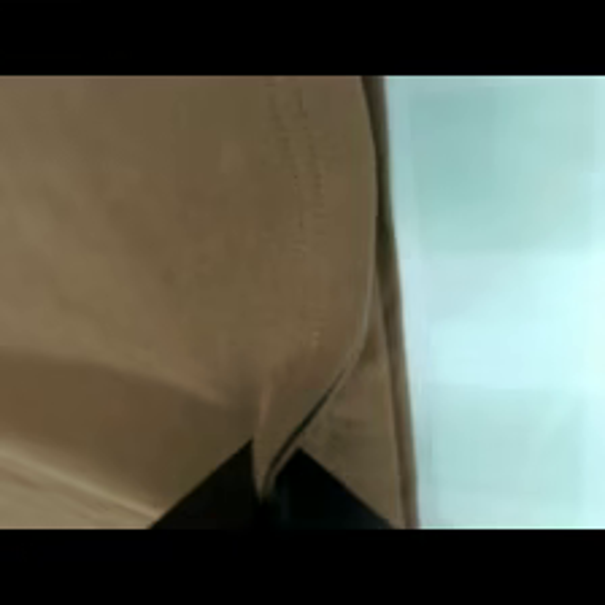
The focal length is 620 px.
1. Which has the lower depth value, the surface at (582, 376) or the surface at (517, 139)? Format: JSON
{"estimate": "surface at (517, 139)"}
2. Would the surface at (517, 449) be farther from the viewpoint than the surface at (471, 130)? Format: JSON
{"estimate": true}
3. What's the camera's distance to the surface at (598, 306)? In inches, please. No need to be exact. Format: JSON
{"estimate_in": 6}
4. How far is the surface at (446, 490) from where the picture was taken? In inches, please. No need to be exact. Format: JSON
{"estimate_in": 8}
5. 3 inches — is the surface at (514, 109) closer than that to the camera? Format: JSON
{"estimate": false}
